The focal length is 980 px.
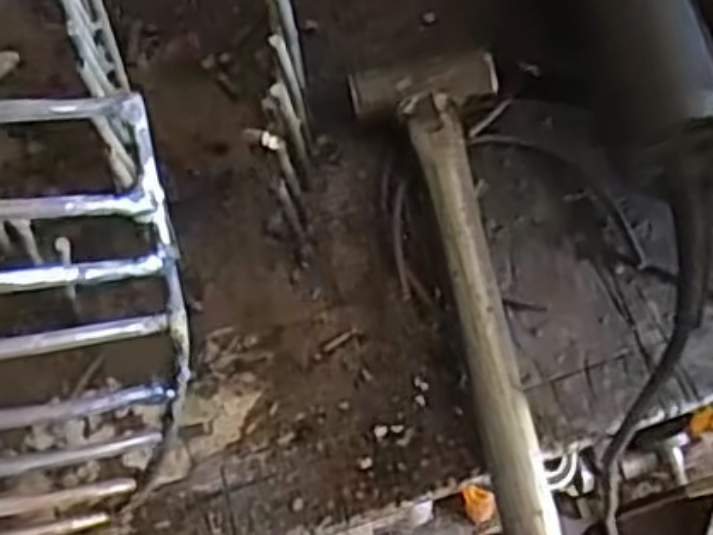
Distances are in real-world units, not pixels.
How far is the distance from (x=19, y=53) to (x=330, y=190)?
179mm

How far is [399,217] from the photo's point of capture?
0.459 meters

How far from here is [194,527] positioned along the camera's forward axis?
16.28 inches

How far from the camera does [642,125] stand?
1.318ft

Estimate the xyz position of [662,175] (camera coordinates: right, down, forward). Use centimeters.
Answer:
(12.5, -3.8, 39.6)

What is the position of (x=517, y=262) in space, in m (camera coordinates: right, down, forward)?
(0.077, -0.002, 0.466)

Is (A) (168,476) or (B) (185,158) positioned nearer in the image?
(A) (168,476)

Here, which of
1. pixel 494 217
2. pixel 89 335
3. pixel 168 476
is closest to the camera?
pixel 89 335

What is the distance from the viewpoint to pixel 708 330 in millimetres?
446

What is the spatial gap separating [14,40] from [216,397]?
0.222m

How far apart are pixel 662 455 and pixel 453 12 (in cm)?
87.2

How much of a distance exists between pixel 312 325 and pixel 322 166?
8.3 cm

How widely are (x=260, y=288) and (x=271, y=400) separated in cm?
5.5

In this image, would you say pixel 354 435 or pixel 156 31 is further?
pixel 156 31

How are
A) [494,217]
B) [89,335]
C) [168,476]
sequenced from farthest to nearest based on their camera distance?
[494,217], [168,476], [89,335]

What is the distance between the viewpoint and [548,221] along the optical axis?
0.474 metres

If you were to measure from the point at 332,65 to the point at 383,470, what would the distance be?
21.3 cm

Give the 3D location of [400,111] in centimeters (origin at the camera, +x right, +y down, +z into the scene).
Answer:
(2.1, -7.5, 46.7)

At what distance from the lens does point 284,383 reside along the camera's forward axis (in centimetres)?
44.1

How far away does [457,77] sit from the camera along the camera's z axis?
0.464 meters

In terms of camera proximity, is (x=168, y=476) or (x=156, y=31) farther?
(x=156, y=31)

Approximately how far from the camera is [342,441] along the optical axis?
0.427m

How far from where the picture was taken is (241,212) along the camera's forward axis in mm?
476
